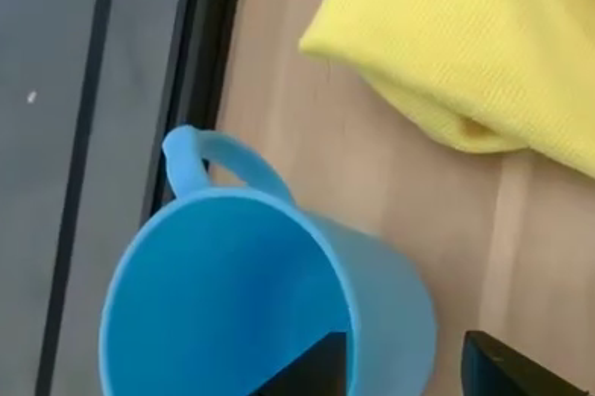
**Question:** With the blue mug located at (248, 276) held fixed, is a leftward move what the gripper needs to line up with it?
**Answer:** yep

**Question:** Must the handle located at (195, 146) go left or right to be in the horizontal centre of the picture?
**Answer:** right

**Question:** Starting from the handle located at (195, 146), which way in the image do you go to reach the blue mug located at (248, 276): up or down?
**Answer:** down

